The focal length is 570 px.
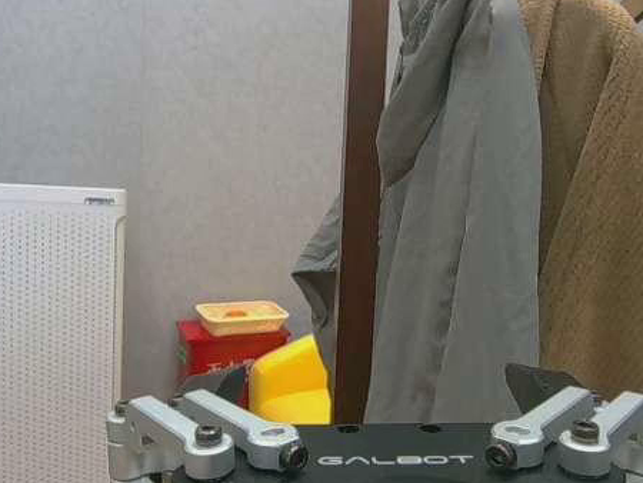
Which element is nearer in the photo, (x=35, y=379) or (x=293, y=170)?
(x=35, y=379)

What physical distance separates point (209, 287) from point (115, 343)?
1.668 feet

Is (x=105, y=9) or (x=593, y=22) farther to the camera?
(x=105, y=9)

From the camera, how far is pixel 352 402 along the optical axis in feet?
1.823

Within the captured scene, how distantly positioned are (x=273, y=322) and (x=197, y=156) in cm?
64.0

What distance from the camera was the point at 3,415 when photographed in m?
1.485

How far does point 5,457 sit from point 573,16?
5.476ft

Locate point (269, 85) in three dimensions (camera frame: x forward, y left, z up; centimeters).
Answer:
(204.6, 18.6, 56.4)

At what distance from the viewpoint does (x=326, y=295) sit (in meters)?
0.736

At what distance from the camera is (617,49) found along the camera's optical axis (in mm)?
343

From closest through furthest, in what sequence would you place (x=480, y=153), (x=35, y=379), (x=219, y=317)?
1. (x=480, y=153)
2. (x=35, y=379)
3. (x=219, y=317)

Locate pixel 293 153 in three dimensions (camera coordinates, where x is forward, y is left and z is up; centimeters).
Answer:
(211.6, 10.2, 32.7)

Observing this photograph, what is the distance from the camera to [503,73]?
13.04 inches

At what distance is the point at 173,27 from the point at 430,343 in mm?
1765

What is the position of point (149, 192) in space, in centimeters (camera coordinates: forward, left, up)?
(191.2, 57.4, 16.4)

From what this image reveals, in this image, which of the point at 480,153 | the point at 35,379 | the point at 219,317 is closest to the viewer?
the point at 480,153

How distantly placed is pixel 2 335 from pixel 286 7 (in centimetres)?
140.6

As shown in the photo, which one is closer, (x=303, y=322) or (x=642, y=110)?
(x=642, y=110)

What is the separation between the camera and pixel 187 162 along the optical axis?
1.952m

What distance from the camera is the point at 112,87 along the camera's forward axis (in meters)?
1.825

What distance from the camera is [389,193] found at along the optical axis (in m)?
0.521

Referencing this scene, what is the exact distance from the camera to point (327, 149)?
2.170 meters

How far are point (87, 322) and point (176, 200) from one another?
0.561 m
